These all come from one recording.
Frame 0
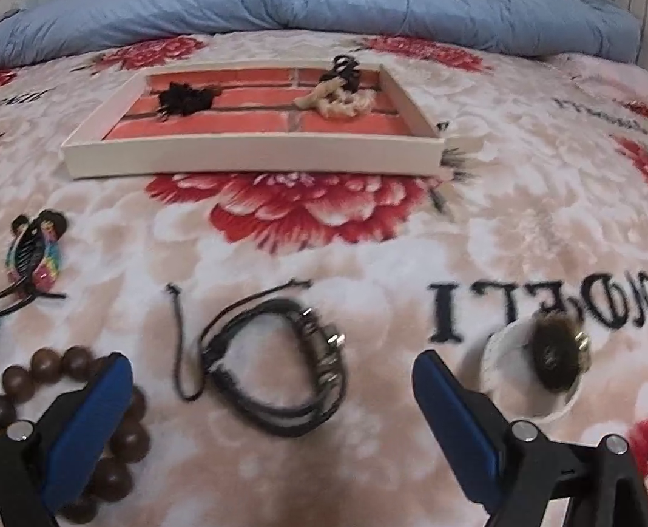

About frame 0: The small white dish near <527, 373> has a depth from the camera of 17.8cm.
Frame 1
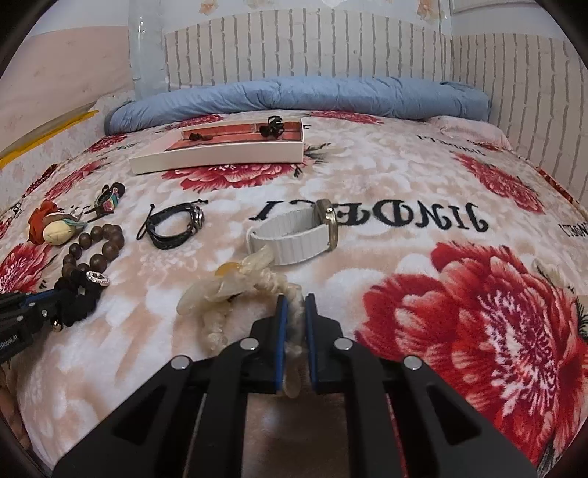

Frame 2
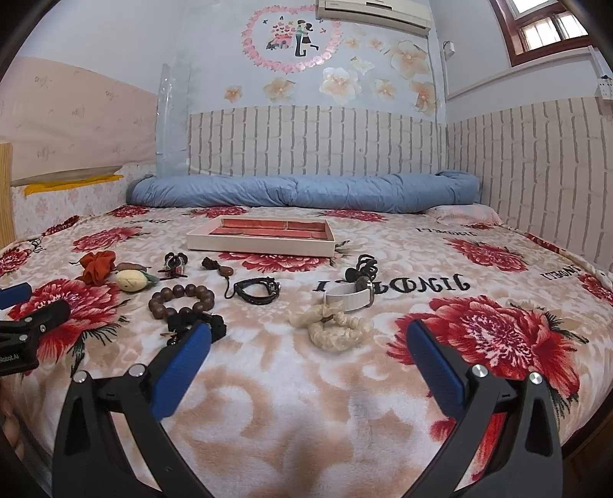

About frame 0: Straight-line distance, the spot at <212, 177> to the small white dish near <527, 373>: 27.0cm.
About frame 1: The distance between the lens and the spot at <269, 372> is 6.5cm.
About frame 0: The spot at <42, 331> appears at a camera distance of 17.0cm.
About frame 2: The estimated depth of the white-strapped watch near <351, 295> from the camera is 28.1cm.
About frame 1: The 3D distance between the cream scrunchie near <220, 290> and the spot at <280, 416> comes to 7.2cm.
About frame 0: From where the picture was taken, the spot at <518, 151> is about 36.0cm away.
